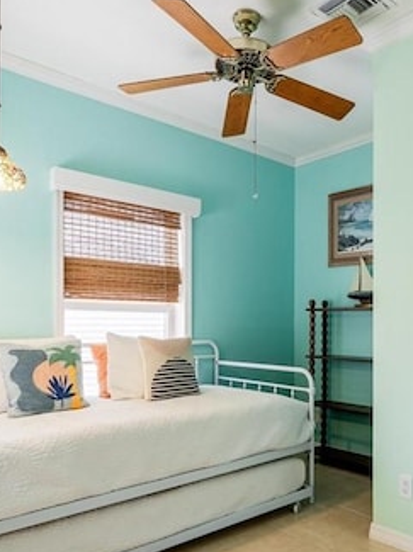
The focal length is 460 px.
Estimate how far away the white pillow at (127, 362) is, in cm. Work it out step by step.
Opposite edges: (124, 335), (125, 399)
Real size ≈ 37.6 cm
Apparent size = √((125 − 124)² + (399 − 335)²) = 64 px
Depth = focal length × real size / apparent size = 460 × 37.6 / 64 = 270.2 cm
